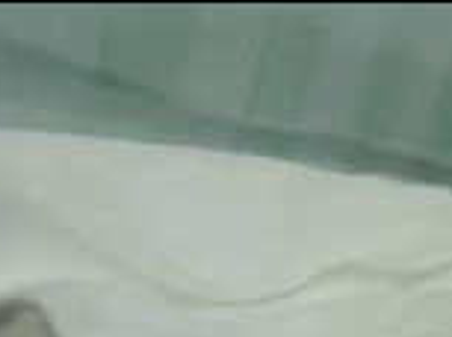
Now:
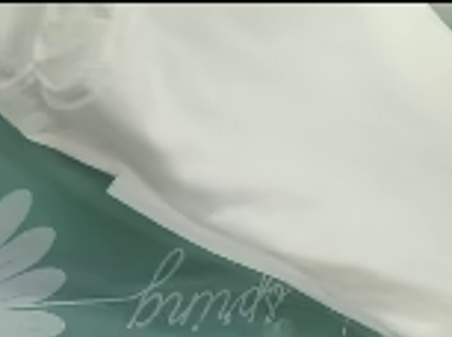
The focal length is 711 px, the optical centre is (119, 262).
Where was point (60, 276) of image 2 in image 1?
out of view
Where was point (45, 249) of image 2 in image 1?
out of view
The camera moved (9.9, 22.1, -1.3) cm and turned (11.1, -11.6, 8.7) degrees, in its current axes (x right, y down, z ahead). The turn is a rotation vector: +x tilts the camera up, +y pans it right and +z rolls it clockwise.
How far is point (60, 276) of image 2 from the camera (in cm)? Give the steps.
Same point in image 1: out of view, so can't triangulate
Depth by eye ≈ 30.3 cm
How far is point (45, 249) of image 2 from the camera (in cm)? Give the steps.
Same point in image 1: out of view, so can't triangulate
Depth by eye ≈ 29.8 cm
